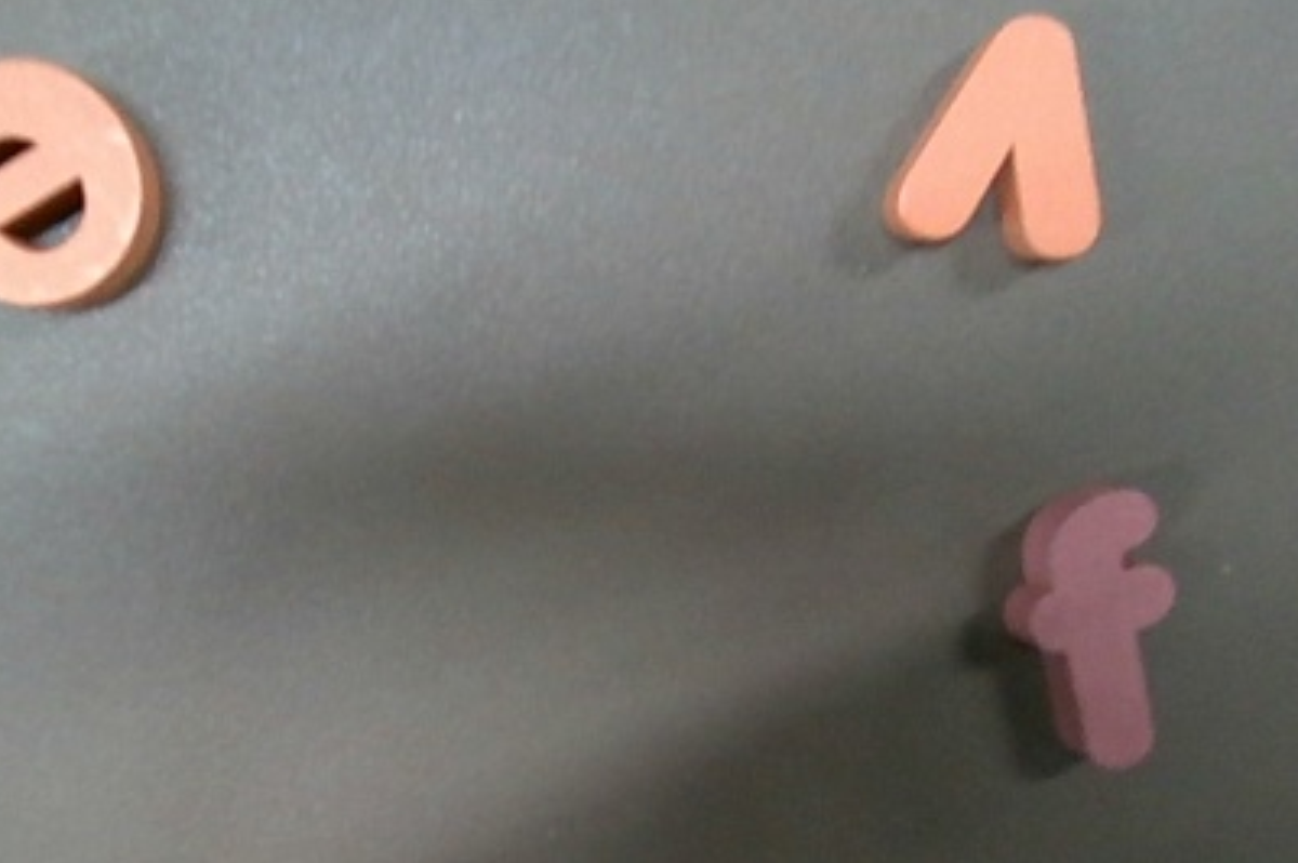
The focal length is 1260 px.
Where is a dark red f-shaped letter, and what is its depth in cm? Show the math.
Pixel: (1088, 624)
Edge pixels: (1066, 745), (1105, 492)
Span in pixels = √((1105 - 1066)² + (745 - 492)²) = 256 px
Actual span ≈ 3.1 cm
Distance from the camera = focal length · actual span / span in pixels = 1260 · 3.1 / 256 = 15.3 cm
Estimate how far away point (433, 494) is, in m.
0.149
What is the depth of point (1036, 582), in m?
0.148
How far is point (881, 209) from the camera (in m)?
0.143
